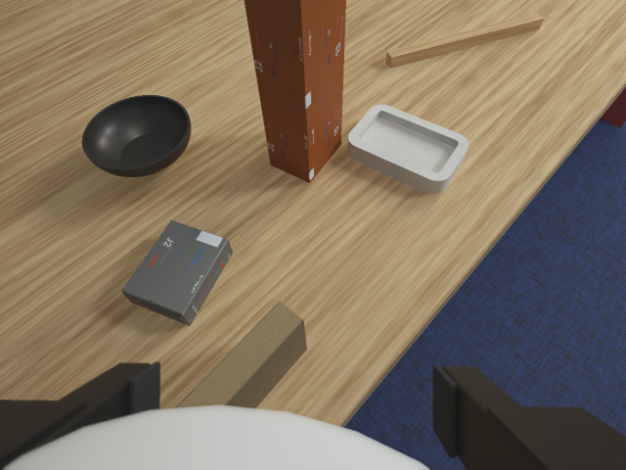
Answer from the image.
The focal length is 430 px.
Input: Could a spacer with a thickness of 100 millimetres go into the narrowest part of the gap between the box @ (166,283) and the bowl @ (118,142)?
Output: No
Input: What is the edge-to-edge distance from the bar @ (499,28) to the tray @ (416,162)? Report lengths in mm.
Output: 80
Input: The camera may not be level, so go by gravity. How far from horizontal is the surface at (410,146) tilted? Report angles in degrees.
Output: 0
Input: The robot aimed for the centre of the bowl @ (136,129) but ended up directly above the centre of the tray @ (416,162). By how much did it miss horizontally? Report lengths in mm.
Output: 238
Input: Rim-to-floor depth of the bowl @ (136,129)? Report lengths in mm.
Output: 27
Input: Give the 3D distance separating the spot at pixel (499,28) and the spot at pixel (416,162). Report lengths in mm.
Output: 223
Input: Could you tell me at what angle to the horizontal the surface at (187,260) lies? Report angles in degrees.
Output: 0
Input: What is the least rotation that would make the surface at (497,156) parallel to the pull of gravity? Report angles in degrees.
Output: 90
